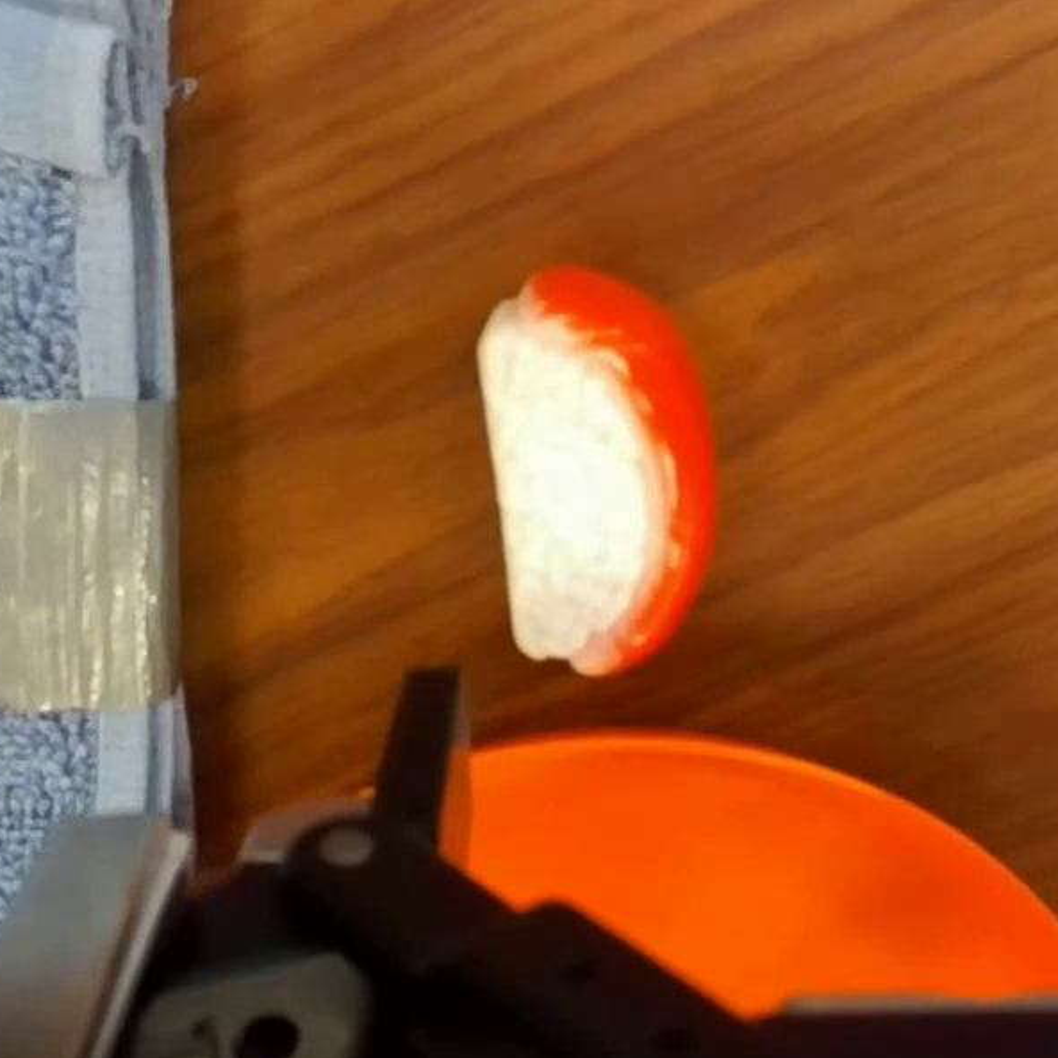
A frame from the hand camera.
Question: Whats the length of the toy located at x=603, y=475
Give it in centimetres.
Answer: roughly 5.7 cm

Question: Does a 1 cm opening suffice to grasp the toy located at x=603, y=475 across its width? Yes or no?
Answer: no

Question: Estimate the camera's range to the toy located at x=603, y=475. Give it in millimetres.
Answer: roughly 177 mm

